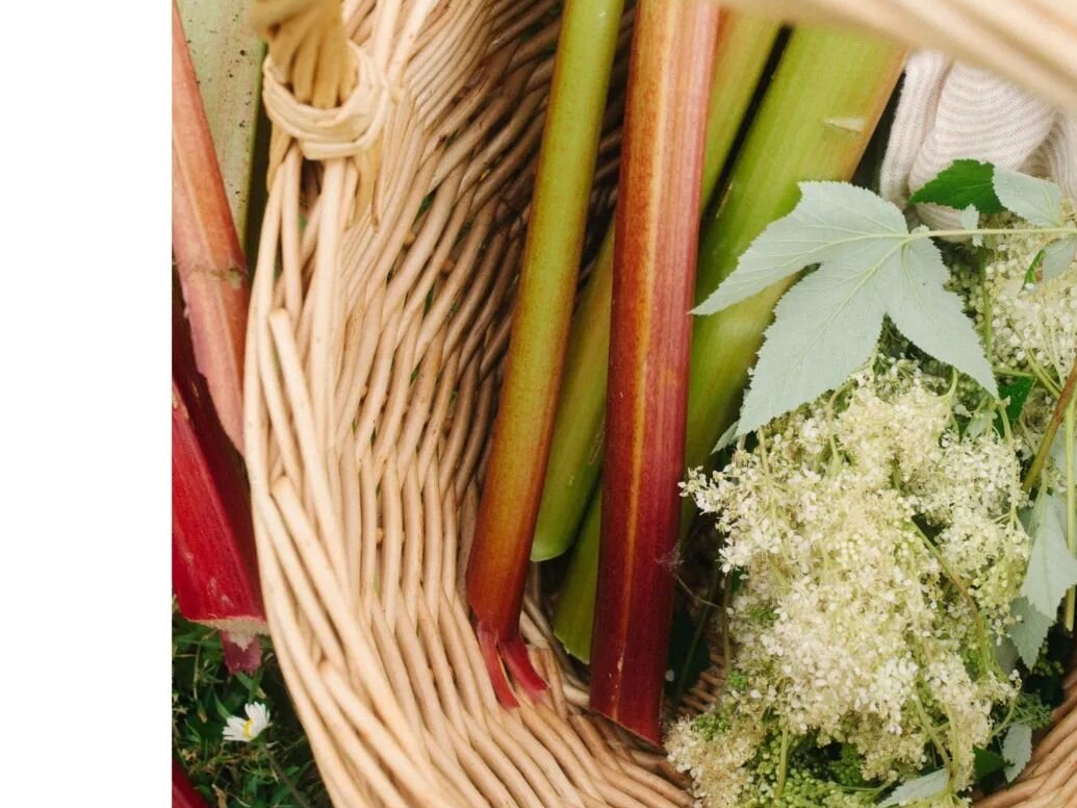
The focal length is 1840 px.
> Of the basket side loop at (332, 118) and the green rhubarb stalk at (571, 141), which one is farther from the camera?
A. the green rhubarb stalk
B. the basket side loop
A
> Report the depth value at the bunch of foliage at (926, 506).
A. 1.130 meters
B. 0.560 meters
B
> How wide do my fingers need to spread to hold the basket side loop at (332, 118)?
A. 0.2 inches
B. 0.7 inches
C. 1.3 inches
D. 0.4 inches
C
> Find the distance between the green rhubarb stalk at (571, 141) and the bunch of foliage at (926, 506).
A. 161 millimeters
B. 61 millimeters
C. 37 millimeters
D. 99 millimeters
A
